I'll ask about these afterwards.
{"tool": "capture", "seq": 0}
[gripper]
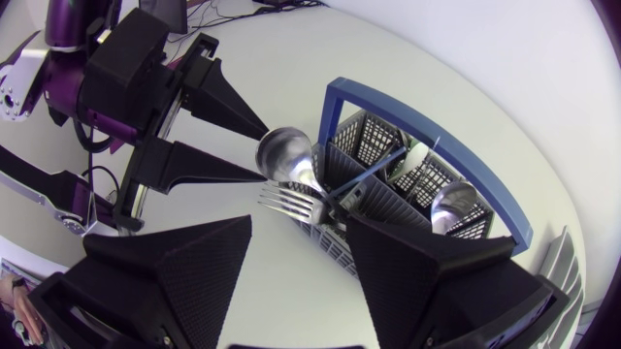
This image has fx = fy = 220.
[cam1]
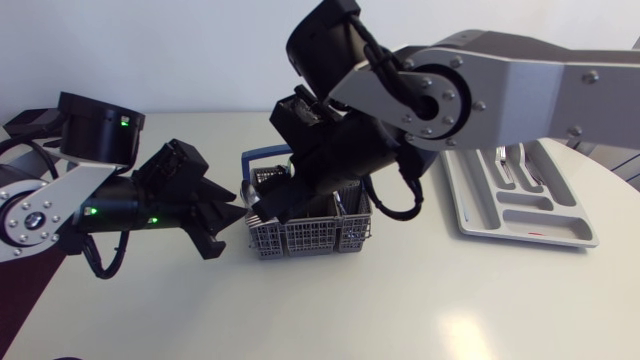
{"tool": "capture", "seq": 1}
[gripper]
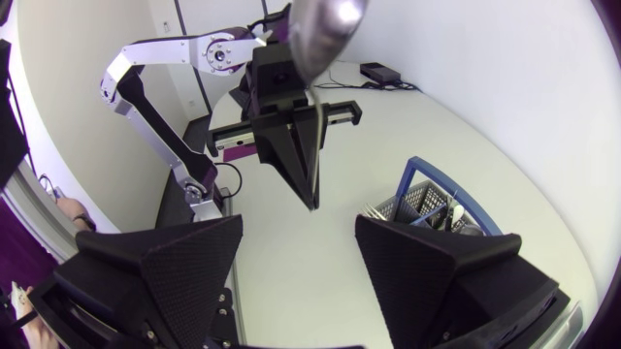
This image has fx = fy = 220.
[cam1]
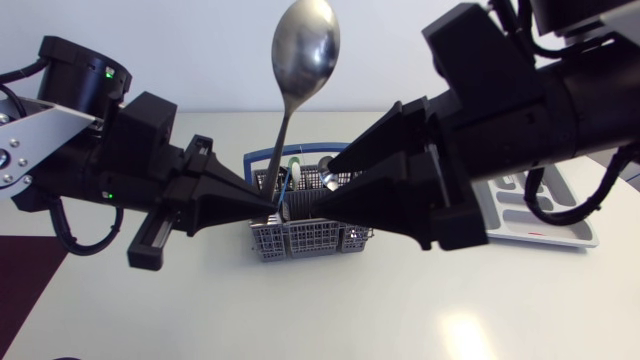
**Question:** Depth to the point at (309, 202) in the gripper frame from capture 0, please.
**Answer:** 18.8 centimetres

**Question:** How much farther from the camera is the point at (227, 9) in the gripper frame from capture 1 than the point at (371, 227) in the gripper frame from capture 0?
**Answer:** 190.6 centimetres

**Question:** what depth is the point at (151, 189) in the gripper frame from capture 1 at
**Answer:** 151.1 centimetres

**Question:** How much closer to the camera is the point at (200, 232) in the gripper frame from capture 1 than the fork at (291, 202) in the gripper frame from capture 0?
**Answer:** 12.8 centimetres

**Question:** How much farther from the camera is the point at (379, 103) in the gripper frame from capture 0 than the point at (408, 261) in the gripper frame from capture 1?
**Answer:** 8.1 centimetres

